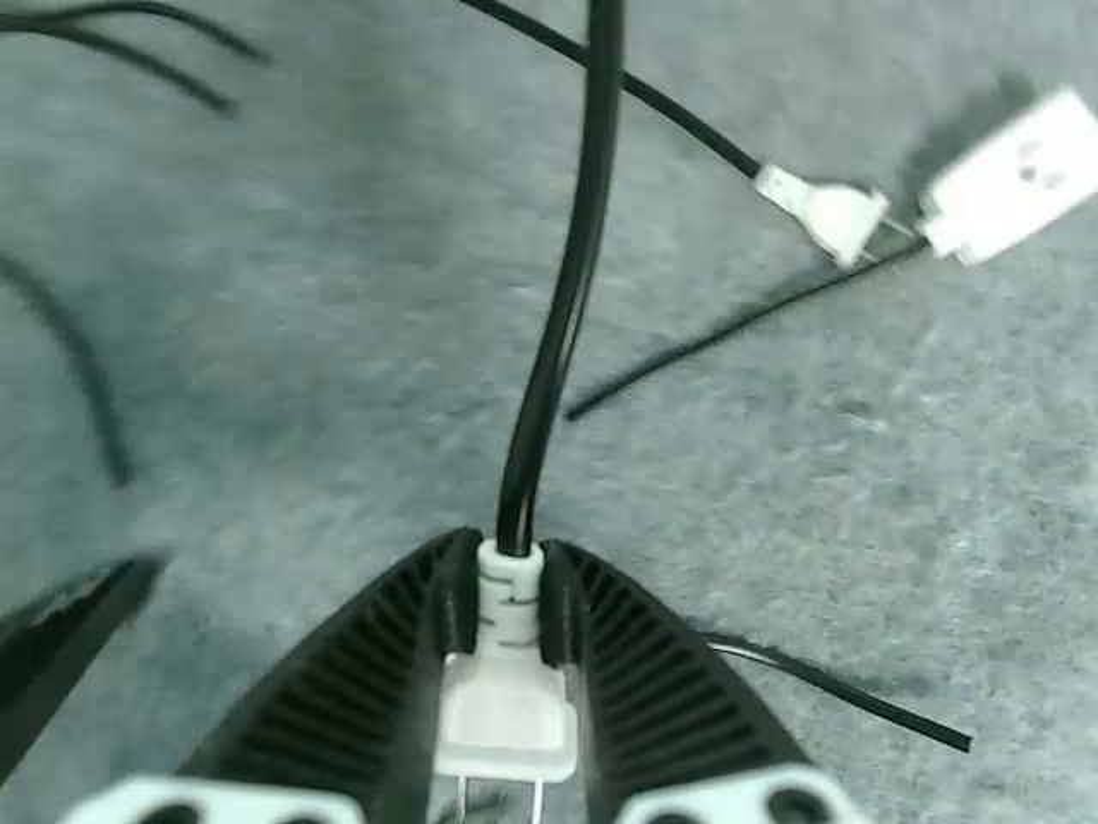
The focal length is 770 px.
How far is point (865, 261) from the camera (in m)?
0.256
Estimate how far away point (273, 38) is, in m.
0.284
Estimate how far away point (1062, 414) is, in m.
0.248
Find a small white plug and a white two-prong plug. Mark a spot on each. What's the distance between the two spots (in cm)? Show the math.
Small white plug: pixel (841, 215), depth ≈ 25.2 cm
White two-prong plug: pixel (508, 728), depth ≈ 11.9 cm
Difference across the image ≈ 14.9 cm
Depth difference = 25.2 - 11.9 = 13.3 cm
Total distance = √(difference across the image² + depth difference²) = √(14.9² + 13.3²) = 20.0 cm
